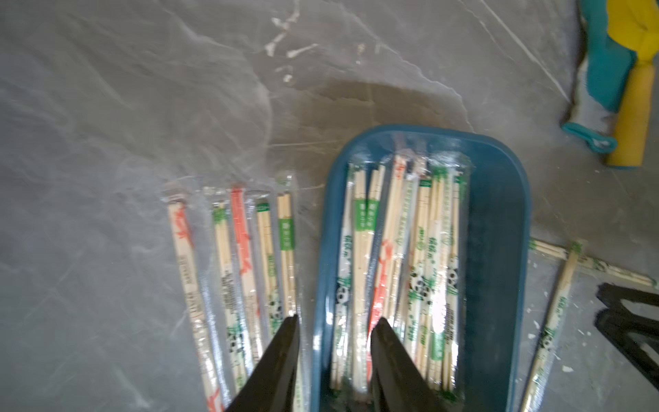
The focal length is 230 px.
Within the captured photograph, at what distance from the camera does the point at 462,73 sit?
0.24m

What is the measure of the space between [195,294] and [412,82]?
0.27m

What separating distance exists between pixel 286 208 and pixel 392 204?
0.322 ft

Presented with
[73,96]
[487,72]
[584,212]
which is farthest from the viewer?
[584,212]

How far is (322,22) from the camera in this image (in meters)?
0.21

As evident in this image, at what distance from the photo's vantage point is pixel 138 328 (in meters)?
0.19

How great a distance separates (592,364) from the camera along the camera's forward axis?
28.4 centimetres

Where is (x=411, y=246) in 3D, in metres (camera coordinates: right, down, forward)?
(0.078, 0.041, 0.220)

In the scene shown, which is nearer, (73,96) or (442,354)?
(73,96)

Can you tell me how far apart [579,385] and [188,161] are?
0.50 metres

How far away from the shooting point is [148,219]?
189 mm

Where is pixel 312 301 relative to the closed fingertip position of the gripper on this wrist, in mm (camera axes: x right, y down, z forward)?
(-18, 40, 124)

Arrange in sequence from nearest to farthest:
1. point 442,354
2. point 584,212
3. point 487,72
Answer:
point 442,354 < point 487,72 < point 584,212

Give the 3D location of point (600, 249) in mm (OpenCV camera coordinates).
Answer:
(327, 56, 277)

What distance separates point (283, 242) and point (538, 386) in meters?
0.34

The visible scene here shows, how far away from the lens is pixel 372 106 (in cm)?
22.0

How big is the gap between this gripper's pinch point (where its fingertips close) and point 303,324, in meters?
0.14

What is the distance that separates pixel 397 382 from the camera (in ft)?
0.21

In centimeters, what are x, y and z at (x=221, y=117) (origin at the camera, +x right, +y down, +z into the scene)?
(-9.3, -6.7, 19.6)

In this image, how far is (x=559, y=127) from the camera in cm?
26.0

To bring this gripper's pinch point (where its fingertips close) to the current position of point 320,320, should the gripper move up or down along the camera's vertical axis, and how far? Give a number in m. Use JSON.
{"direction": "down", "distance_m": 0.037}

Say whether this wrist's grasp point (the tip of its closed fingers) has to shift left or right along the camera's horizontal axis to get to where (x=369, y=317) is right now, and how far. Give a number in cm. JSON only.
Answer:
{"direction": "right", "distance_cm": 3.7}

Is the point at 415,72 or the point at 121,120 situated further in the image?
the point at 415,72

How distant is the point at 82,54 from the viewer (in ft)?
0.57

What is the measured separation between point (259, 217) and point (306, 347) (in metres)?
0.13

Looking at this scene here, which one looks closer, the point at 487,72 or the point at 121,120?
the point at 121,120

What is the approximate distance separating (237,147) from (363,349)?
206 millimetres
